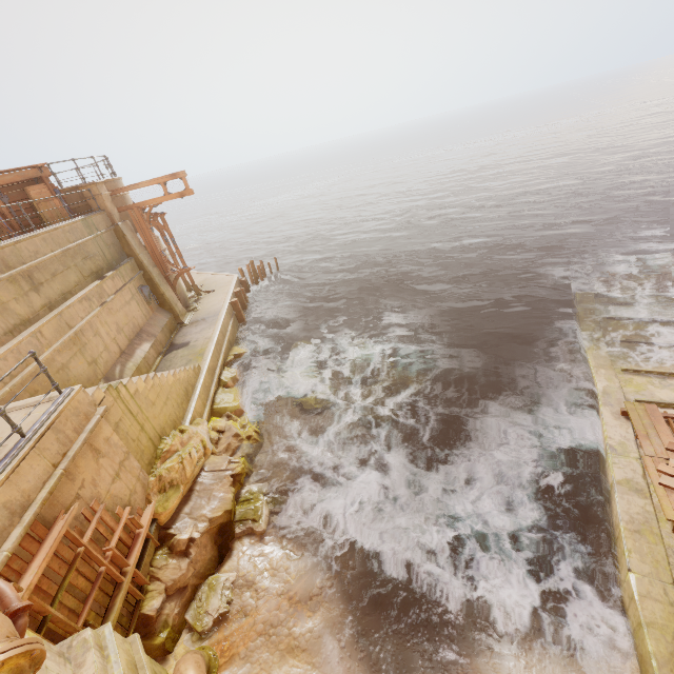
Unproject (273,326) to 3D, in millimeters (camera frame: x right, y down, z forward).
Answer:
(-3864, -607, 20438)

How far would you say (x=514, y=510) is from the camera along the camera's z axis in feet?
27.1

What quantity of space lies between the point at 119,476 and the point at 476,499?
330 inches

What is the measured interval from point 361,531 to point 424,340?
9018 mm

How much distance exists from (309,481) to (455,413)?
5281mm

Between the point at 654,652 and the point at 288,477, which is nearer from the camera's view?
the point at 654,652

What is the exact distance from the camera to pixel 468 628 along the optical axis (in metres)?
6.39

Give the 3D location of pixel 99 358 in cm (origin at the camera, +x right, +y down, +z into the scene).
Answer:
(-807, 73, 1145)

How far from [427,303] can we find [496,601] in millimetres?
14051

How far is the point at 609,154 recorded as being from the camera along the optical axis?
133 feet

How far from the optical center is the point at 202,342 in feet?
49.3

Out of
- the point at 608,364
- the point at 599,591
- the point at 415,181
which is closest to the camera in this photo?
the point at 599,591

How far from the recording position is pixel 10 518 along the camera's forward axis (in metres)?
4.75

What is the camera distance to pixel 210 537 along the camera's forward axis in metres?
7.89

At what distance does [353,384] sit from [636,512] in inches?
333

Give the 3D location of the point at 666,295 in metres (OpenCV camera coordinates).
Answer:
(13.06, -1.65, 13.38)

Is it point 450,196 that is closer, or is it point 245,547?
point 245,547

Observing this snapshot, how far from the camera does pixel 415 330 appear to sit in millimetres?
16312

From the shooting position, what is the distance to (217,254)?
40.9m

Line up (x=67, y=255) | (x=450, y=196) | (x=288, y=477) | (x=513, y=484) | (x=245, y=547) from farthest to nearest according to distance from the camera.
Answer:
(x=450, y=196), (x=67, y=255), (x=288, y=477), (x=513, y=484), (x=245, y=547)

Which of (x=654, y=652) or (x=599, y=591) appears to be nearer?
(x=654, y=652)

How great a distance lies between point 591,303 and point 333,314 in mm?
12379

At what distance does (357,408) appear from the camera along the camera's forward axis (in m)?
11.9
